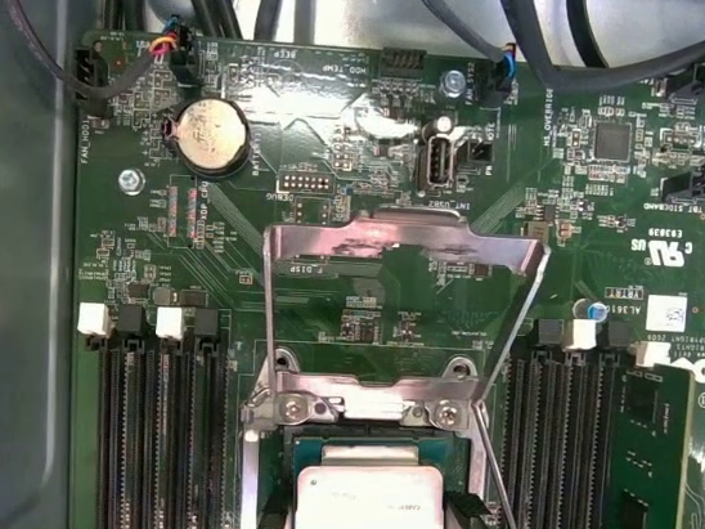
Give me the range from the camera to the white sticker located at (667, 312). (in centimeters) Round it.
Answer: 16 cm
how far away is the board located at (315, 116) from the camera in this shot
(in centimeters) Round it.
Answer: 15 cm
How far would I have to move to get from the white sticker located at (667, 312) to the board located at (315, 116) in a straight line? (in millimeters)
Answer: 129 mm
